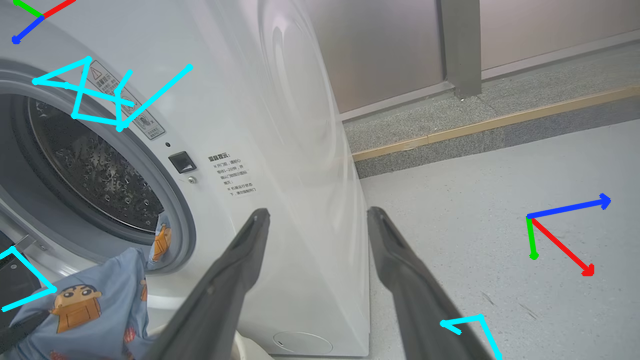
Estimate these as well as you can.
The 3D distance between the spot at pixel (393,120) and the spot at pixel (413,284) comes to 107.7 cm.
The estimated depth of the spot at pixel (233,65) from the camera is 21.3 cm.
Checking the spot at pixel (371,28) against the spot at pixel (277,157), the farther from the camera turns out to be the spot at pixel (371,28).
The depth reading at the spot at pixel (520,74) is 100.3 cm.
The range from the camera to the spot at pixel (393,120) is 107.0 cm.
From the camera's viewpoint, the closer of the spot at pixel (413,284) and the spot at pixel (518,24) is the spot at pixel (413,284).
